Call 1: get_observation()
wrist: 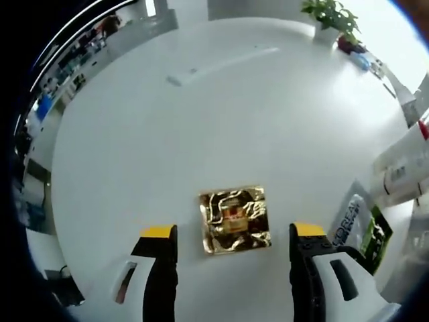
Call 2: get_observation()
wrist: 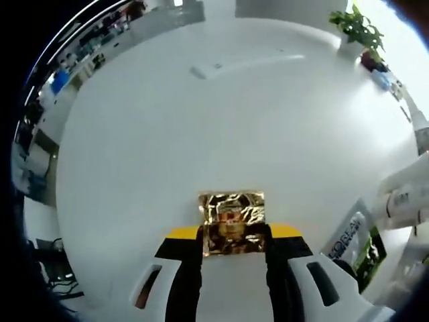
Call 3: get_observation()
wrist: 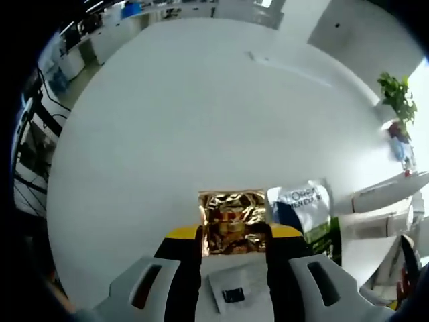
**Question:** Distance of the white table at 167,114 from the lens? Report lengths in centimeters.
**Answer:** 17.6

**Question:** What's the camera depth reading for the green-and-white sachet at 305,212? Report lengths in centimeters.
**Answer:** 15.3

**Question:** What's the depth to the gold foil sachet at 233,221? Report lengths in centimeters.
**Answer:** 12.6

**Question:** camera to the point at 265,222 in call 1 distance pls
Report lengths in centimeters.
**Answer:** 12.4

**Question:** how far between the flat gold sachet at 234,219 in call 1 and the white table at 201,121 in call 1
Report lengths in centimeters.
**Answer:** 12.2

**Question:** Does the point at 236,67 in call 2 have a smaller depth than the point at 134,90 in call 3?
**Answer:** No.

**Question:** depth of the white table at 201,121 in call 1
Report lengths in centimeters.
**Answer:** 17.1

